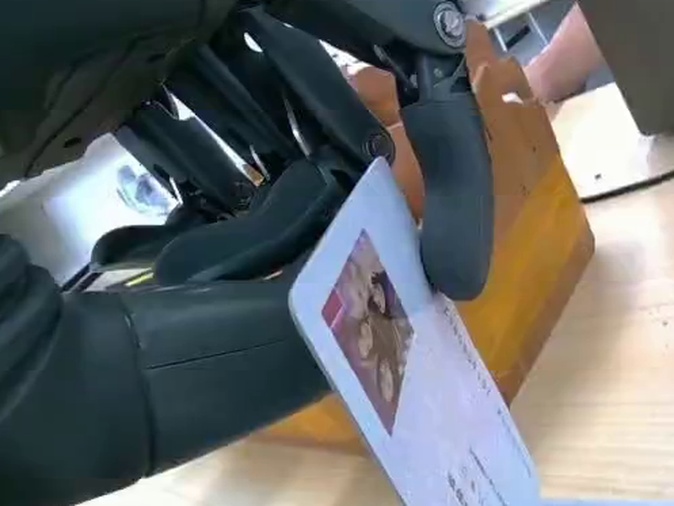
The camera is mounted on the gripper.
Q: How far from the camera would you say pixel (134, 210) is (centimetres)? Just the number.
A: 103.8
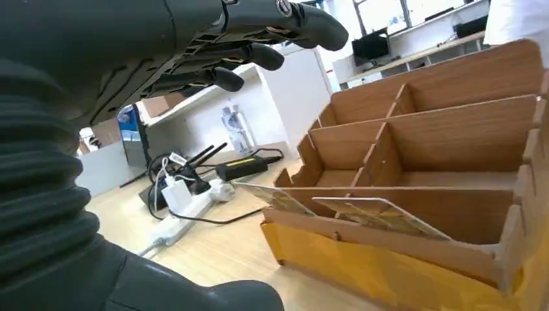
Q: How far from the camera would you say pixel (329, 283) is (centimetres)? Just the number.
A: 23.2
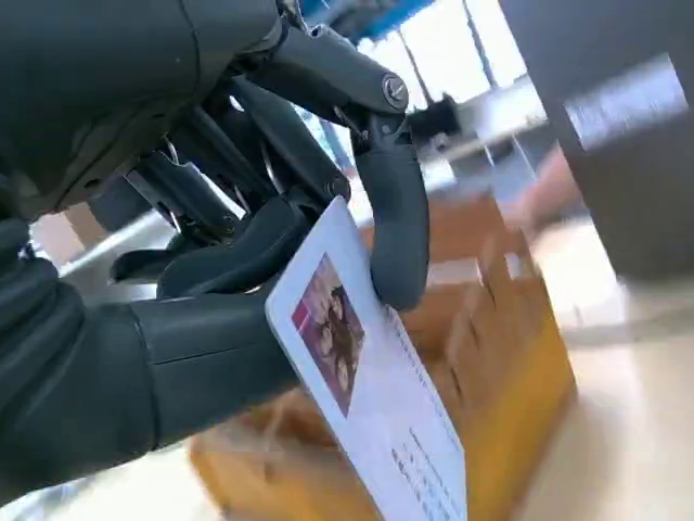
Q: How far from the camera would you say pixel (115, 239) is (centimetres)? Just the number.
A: 87.0
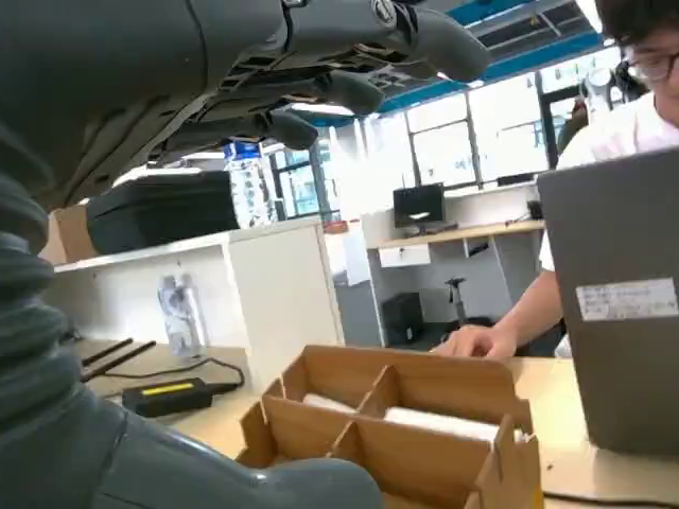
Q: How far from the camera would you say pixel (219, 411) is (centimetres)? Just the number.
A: 61.2
